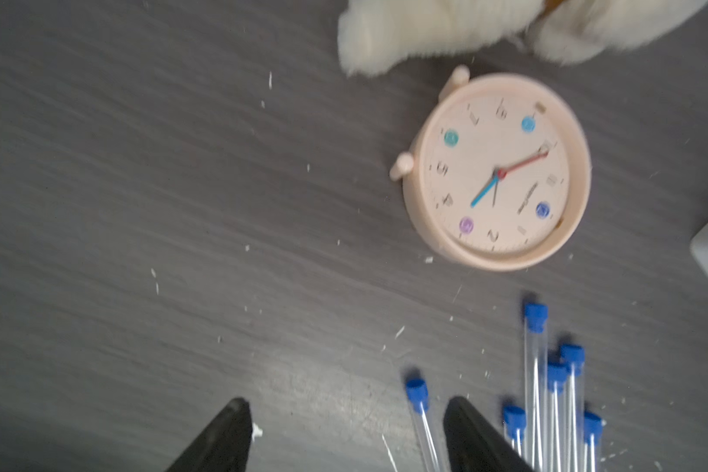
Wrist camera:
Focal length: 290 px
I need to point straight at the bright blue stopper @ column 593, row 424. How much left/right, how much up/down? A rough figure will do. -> Correction is 20cm right and 13cm down.
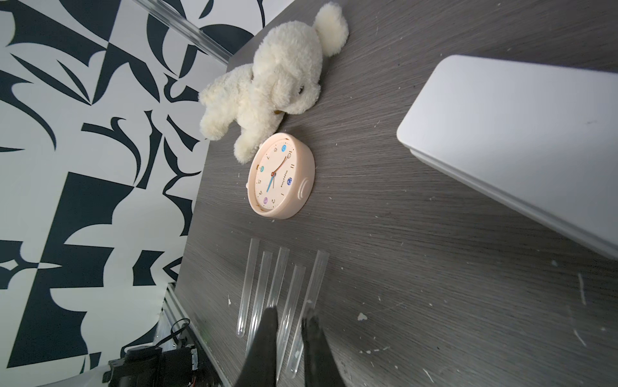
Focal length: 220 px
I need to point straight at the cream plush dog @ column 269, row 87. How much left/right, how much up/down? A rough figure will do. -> Correction is 4cm left and 8cm up.
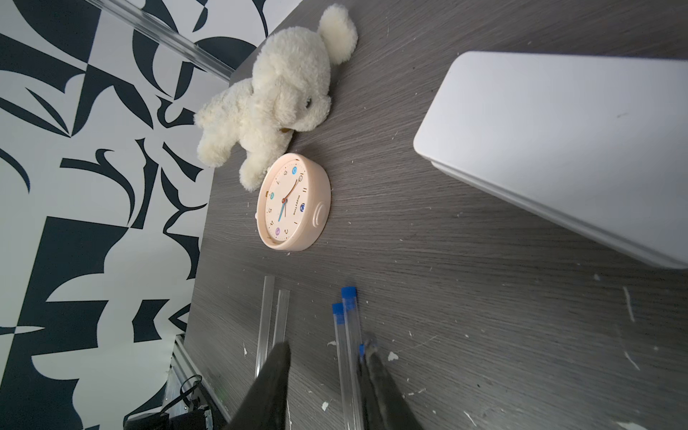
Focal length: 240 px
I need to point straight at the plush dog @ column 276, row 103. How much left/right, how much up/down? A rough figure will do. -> Correction is 7cm left and 7cm up.
